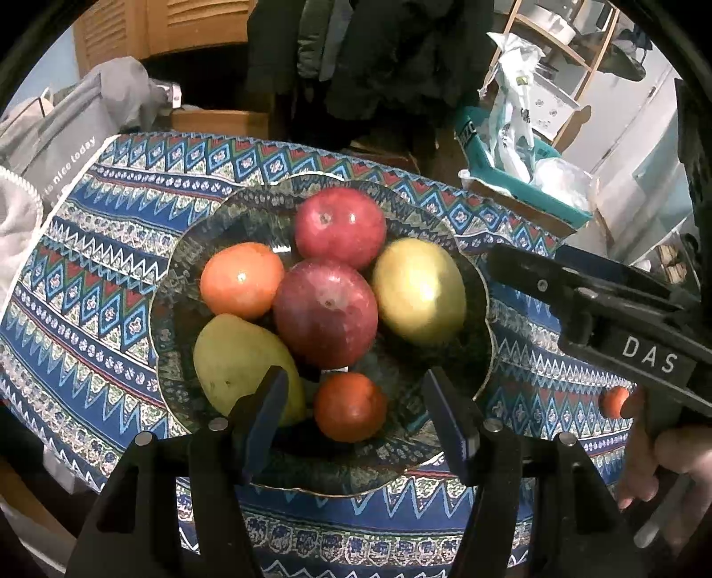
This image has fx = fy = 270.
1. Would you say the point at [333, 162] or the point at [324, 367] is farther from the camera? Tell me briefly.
The point at [333, 162], I'd say.
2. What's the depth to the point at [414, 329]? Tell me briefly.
Roughly 0.178 metres from the viewpoint.
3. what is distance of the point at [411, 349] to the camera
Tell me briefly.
The point at [411, 349] sits about 0.209 metres away.
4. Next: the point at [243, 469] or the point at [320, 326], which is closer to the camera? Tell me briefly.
The point at [243, 469] is nearer.
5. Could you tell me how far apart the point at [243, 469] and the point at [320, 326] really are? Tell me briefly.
Around 0.102 metres, point to point.
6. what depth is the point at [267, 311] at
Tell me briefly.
Close to 0.179 metres.
